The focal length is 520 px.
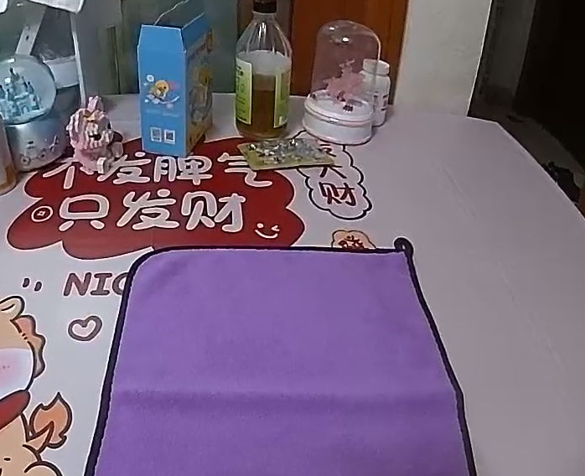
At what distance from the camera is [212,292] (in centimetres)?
47.1

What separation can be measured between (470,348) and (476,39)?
64.5cm

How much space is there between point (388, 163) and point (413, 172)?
0.038 metres

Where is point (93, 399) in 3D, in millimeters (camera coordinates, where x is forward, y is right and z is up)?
(366, -154, -125)

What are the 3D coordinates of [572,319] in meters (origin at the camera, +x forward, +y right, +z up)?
(0.532, 0.331, -0.073)

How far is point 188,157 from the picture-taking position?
2.210ft

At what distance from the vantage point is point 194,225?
0.556 metres

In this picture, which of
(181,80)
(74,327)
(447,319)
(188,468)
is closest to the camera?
(188,468)

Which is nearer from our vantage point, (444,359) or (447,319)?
(444,359)

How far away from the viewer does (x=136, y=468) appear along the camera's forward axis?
320 mm

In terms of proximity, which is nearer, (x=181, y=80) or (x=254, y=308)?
(x=254, y=308)

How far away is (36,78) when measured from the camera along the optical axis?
1.920 feet

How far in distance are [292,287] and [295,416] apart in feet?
0.464

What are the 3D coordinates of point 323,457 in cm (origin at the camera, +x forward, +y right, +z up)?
(35.3, 2.7, -15.7)

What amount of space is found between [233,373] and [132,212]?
25.1 cm

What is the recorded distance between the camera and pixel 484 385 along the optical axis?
43.6 cm

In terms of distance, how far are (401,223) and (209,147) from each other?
0.906 ft

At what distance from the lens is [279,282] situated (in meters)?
0.493

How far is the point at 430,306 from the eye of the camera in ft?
1.656

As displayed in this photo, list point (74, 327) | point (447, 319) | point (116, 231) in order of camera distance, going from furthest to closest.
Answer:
point (116, 231) → point (447, 319) → point (74, 327)

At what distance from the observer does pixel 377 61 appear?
0.743 metres

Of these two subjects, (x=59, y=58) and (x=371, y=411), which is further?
(x=59, y=58)

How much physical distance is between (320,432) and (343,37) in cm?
53.2
